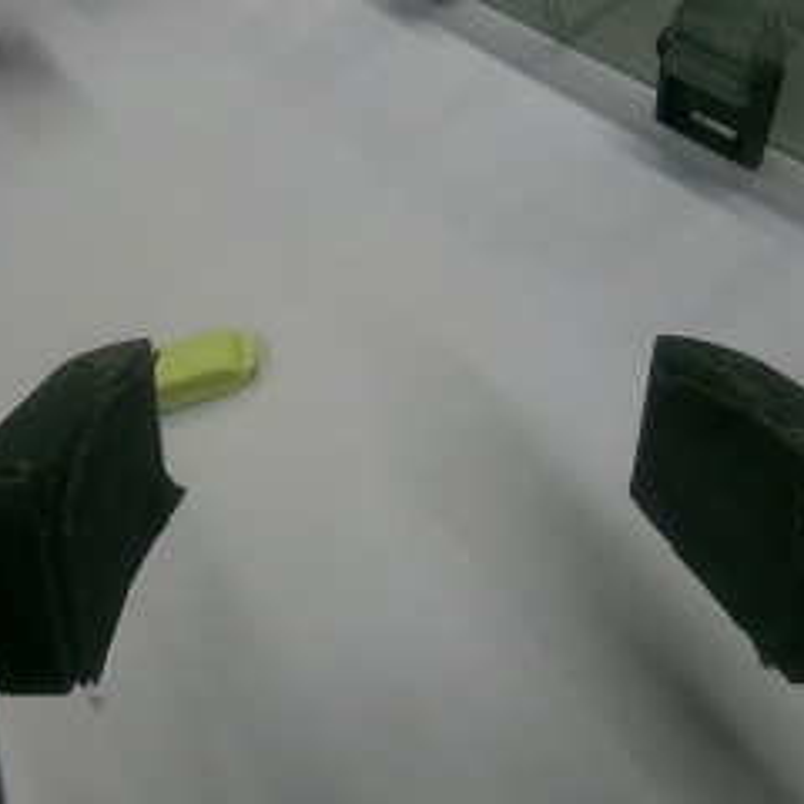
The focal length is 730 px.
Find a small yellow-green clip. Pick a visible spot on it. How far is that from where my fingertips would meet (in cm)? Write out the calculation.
Where the fingertips would meet: pixel (404, 444), depth ≈ 11.2 cm
Small yellow-green clip: pixel (209, 360), depth ≈ 17.4 cm
Forward = object depth − fingertip depth = 17.4 − 11.2 = 6.2 cm
Right of the fingertips ≈ -4.2 cm
Down from the fingertips ≈ -1.6 cm
Total distance = √(forward² + right² + down²) = √(6.2² + (-4.2)² + (-1.6)²) = 7.7 cm
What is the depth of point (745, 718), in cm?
11.2
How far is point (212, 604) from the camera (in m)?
0.154
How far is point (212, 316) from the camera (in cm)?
19.6
